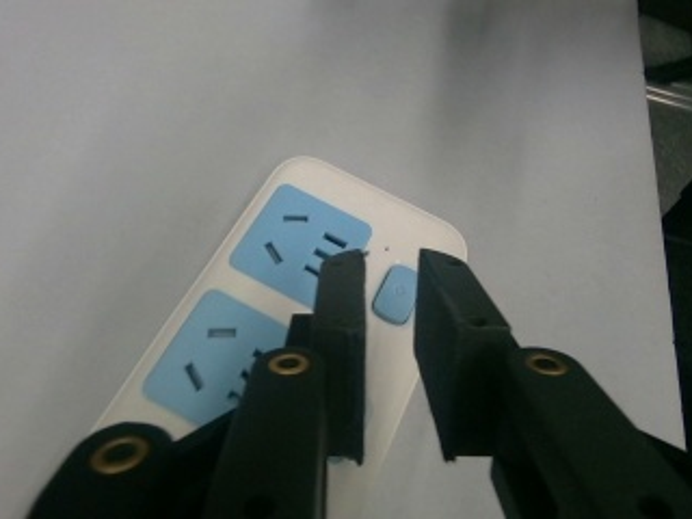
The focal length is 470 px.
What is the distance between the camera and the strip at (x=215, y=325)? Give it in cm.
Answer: Approx. 13.1 centimetres.
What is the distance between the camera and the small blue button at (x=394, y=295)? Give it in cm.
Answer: Approx. 14.1 centimetres.
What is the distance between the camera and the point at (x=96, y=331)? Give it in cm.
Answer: Approx. 15.5 centimetres.
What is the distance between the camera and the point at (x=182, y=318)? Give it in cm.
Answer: Approx. 13.1 centimetres.
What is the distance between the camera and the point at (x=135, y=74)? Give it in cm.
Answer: Approx. 20.0 centimetres.
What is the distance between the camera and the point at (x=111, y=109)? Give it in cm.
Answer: Approx. 19.2 centimetres.
